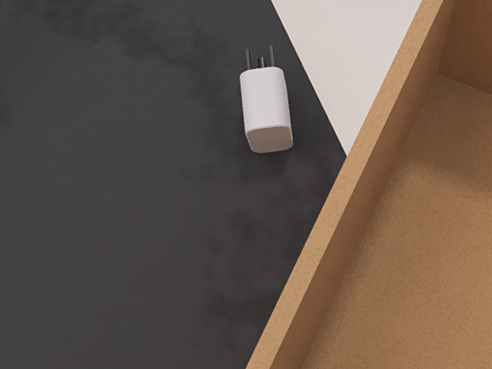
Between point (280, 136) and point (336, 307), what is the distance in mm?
91

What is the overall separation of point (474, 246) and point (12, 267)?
243 mm

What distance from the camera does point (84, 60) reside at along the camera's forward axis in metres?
0.465

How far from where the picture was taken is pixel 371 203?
38.7 centimetres

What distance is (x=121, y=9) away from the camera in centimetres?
47.1

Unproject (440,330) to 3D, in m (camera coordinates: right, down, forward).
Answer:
(0.095, 0.071, 0.394)

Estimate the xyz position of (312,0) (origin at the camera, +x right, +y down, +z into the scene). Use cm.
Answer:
(3.8, -10.4, 45.8)

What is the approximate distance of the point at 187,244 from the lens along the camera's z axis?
426 mm

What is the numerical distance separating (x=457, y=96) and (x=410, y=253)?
8.8 cm

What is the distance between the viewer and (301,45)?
45.1 cm

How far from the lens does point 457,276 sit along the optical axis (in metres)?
0.400

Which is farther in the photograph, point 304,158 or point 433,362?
point 304,158

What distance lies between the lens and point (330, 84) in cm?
44.2

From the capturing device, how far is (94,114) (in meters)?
0.455

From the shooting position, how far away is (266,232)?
42.2 cm

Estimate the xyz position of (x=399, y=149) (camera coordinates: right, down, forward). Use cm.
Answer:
(7.7, -1.8, 40.6)

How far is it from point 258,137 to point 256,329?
97mm

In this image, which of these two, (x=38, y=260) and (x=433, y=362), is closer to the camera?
(x=433, y=362)

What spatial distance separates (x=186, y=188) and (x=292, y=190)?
0.057 meters

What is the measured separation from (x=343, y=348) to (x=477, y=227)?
0.299 ft
